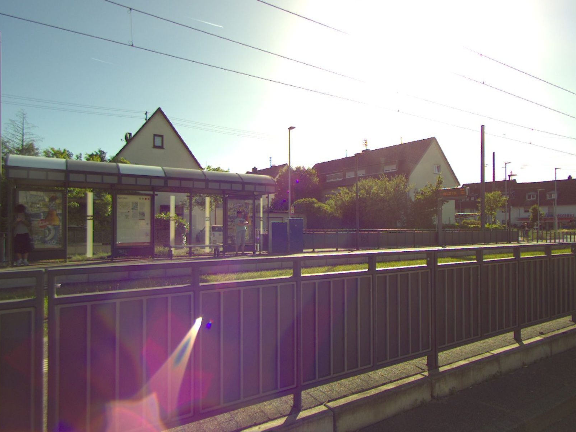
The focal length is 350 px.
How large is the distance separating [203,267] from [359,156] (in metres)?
44.8

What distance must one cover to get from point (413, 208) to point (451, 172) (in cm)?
1672

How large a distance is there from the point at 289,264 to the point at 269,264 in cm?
71

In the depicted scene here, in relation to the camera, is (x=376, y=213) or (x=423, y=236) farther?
(x=376, y=213)

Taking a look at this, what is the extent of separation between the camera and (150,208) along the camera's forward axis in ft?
40.9

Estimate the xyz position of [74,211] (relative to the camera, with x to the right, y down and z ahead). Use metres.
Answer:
(-11.97, -0.25, 19.26)

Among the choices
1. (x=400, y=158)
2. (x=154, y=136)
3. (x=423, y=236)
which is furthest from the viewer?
(x=400, y=158)

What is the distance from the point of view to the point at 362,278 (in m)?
9.40

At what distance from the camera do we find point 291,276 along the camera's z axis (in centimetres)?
892

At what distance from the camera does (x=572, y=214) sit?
7330 centimetres

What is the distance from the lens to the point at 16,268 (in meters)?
8.24

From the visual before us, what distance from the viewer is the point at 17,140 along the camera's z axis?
25.6 m

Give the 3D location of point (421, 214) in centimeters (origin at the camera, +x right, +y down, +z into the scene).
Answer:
(1318, -10, 3585)

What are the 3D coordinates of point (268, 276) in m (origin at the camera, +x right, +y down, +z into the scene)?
(-0.49, 1.47, 8.91)

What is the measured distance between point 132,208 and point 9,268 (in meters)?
4.48

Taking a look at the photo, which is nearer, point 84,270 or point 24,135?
point 84,270

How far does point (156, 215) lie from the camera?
21.5 m

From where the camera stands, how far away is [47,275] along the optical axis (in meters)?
8.55

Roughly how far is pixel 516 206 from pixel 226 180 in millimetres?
86336

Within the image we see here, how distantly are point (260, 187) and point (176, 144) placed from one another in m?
17.0

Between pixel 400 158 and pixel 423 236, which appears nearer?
pixel 423 236

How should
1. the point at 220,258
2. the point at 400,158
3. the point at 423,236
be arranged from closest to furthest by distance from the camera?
the point at 220,258 < the point at 423,236 < the point at 400,158

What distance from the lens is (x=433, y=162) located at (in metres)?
46.0
